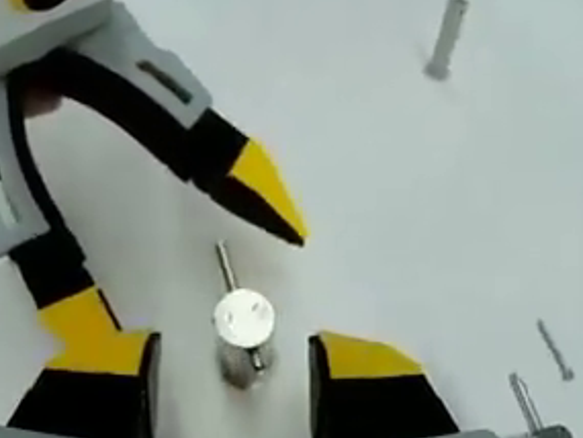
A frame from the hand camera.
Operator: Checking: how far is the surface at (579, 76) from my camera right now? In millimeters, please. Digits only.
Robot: 315
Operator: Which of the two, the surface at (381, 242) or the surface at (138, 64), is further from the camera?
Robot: surface at (381, 242)
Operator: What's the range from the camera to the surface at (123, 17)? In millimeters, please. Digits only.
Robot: 154
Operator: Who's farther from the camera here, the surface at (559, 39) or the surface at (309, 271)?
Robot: surface at (559, 39)
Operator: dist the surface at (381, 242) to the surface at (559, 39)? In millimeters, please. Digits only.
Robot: 309
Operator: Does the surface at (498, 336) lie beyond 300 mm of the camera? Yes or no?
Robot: no
